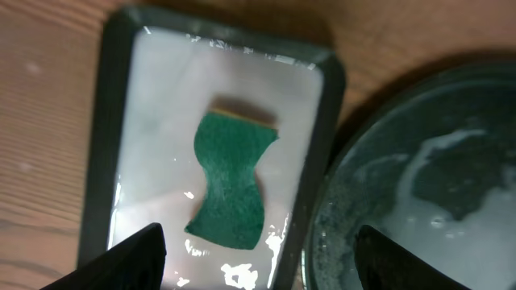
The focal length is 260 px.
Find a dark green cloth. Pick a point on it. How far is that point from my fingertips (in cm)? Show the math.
Where the fingertips would meet: pixel (257, 238), depth: about 9.5 cm
Dark green cloth: pixel (231, 142), depth: about 21.6 cm
Forward = object depth - fingertip depth = 21.6 - 9.5 = 12.1 cm
Right of the fingertips: about -2.2 cm
Down from the fingertips: about -3.7 cm
Total distance = sqrt(forward^2 + right^2 + down^2) = sqrt(12.1^2 + (-2.2)^2 + (-3.7)^2) = 12.8 cm
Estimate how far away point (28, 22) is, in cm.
22.0
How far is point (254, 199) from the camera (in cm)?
23.0
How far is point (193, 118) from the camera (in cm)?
23.7
